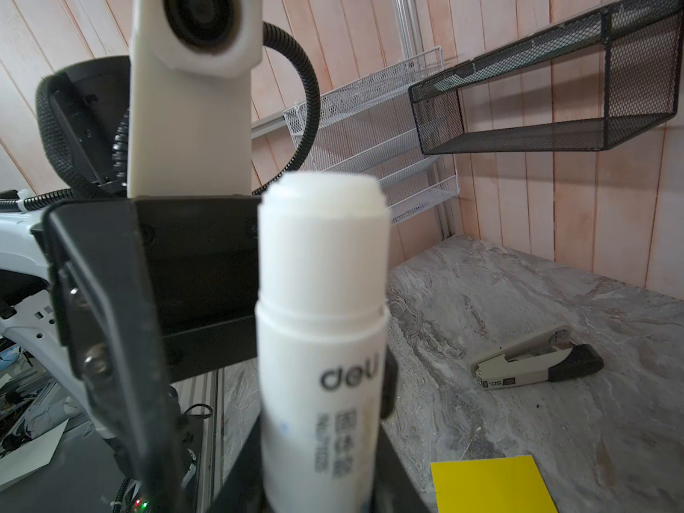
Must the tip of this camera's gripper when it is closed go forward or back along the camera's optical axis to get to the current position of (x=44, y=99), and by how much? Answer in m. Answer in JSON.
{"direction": "forward", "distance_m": 0.036}

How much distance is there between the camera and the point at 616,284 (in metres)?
0.522

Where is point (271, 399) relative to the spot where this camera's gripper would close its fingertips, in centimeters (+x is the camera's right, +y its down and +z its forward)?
(-0.4, -2.0, -3.4)

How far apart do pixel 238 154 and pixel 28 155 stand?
2.330ft

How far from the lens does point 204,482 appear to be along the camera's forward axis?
426 millimetres

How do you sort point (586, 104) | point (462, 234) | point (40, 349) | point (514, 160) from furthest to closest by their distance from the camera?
point (462, 234), point (514, 160), point (586, 104), point (40, 349)

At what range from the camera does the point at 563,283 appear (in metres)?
0.561

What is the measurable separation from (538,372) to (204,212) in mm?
462

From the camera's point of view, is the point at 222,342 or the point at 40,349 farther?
the point at 40,349

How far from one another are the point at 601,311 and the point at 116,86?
2.110 ft

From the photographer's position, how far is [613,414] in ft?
1.196

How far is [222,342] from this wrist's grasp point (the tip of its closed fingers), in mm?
47

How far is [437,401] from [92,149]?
0.470 meters

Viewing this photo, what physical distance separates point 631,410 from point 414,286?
1.239 feet

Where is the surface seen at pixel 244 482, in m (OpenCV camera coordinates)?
(-0.022, 0.046, 0.062)

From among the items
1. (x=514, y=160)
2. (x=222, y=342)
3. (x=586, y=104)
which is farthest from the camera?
(x=514, y=160)

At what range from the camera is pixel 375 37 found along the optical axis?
0.688 metres

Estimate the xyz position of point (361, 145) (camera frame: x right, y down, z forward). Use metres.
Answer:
(0.042, -0.266, 0.732)

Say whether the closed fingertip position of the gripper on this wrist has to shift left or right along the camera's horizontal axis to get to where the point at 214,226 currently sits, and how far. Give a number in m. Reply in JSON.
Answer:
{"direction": "left", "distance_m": 0.039}

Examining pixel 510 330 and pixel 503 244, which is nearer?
pixel 510 330

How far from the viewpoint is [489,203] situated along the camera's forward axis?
28.72 inches

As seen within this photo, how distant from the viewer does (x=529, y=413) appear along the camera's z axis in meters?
0.388

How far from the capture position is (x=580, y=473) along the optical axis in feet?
1.069

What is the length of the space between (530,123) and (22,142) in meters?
0.976

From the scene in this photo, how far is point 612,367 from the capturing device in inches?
16.09

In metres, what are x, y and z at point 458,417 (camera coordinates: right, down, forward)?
(0.153, 0.202, 0.406)

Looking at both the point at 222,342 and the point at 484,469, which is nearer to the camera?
the point at 222,342
